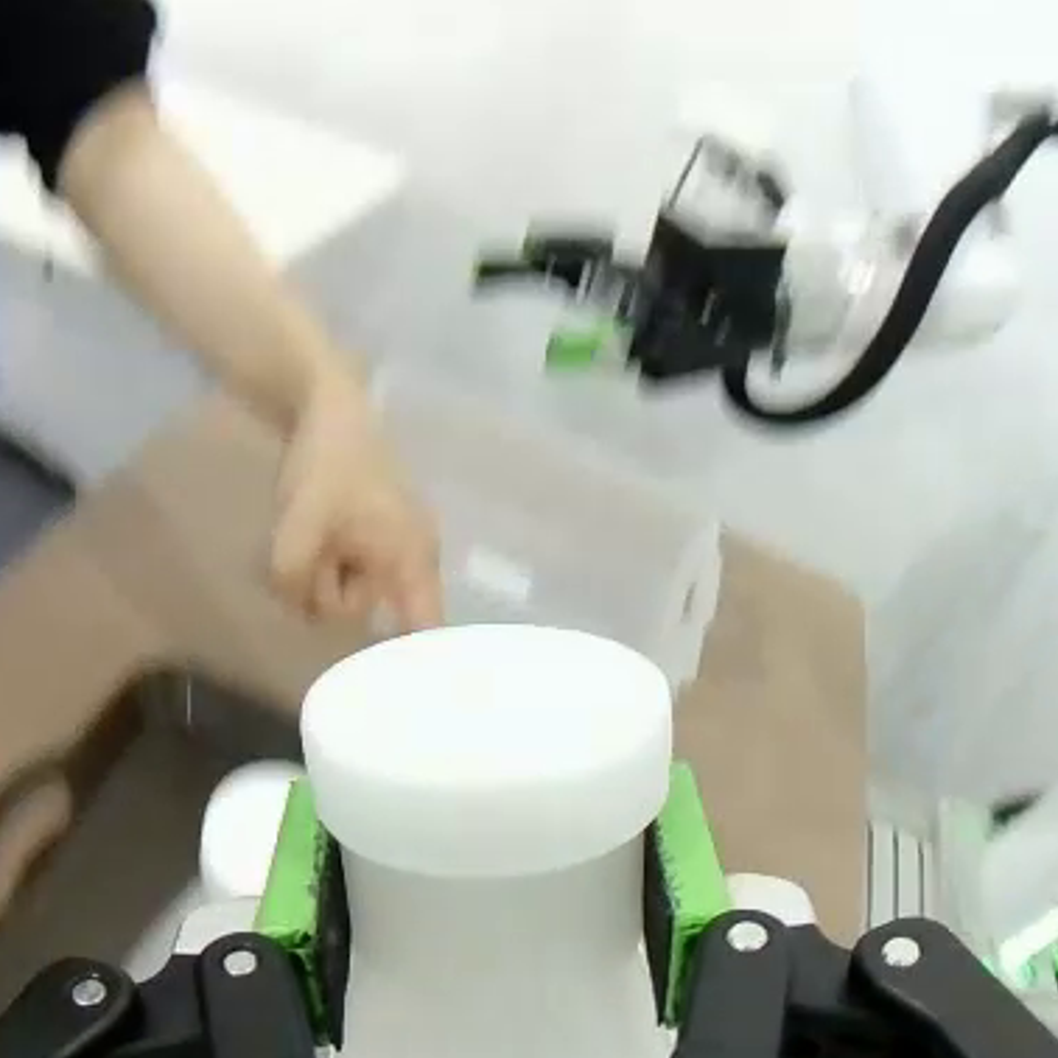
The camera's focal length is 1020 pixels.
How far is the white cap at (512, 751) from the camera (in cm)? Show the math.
True span ≈ 4.6 cm
Opposite edges: (306, 751), (670, 751)
Apparent span = 670 - 306 = 364 px
Distance = focal length × true span / apparent span = 1020 × 4.6 / 364 = 12.9 cm
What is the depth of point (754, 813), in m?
0.647
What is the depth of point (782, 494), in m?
1.586
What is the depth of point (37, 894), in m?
0.456
